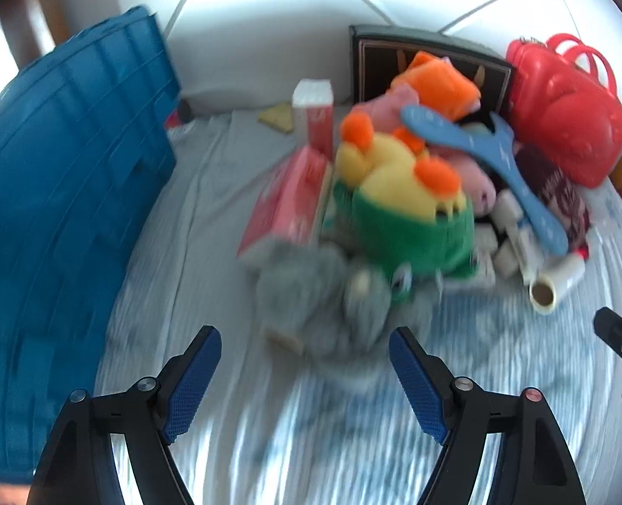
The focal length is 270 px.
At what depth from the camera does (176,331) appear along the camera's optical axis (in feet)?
0.883

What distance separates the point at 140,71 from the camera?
0.230m

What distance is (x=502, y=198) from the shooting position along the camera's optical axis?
0.838 feet

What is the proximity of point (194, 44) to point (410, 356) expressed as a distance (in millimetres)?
626

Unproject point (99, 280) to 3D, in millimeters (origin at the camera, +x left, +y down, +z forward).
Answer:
(263, 34, 252)

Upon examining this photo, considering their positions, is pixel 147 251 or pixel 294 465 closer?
pixel 294 465

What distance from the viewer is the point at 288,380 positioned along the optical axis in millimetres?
236

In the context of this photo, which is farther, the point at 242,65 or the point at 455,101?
the point at 242,65

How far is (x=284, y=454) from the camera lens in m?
0.196

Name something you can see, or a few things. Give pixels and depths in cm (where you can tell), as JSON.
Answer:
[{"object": "grey plush toy", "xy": [311, 300], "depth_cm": 18.4}, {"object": "red bear-shaped case", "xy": [565, 106]}, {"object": "blue plastic crate", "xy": [61, 205]}, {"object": "white paper roll", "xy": [556, 283]}, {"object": "blue three-armed boomerang", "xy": [505, 158], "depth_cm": 26.5}]

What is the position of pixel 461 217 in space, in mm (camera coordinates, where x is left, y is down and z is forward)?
(-121, -29, 189)

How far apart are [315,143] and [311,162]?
73mm

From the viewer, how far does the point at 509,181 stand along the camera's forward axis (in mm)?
258

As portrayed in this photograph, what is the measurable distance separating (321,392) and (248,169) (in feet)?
1.091

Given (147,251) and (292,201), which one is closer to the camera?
(292,201)

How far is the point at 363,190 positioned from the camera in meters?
0.209

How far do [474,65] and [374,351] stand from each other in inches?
17.13

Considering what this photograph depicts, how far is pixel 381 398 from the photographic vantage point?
219 millimetres
